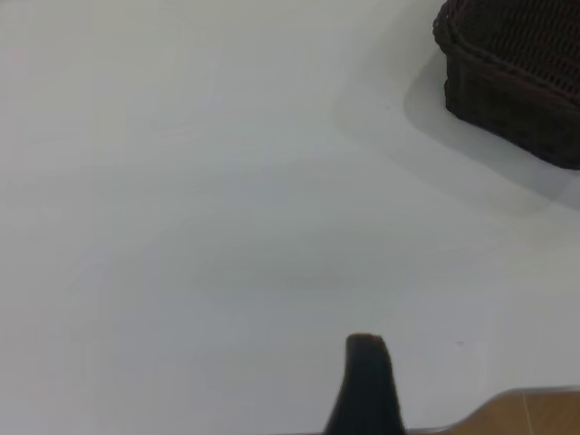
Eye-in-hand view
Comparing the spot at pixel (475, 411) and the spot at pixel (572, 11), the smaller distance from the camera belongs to the spot at pixel (475, 411).
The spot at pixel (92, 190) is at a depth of 0.550 m.
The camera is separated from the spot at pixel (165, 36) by 0.629 m.
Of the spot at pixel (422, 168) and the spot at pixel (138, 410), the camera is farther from the spot at pixel (422, 168).
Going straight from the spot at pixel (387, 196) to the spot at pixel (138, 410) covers 0.265 m.
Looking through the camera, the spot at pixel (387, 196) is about 0.538 m away.
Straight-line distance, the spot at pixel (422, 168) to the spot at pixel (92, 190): 0.291 m.
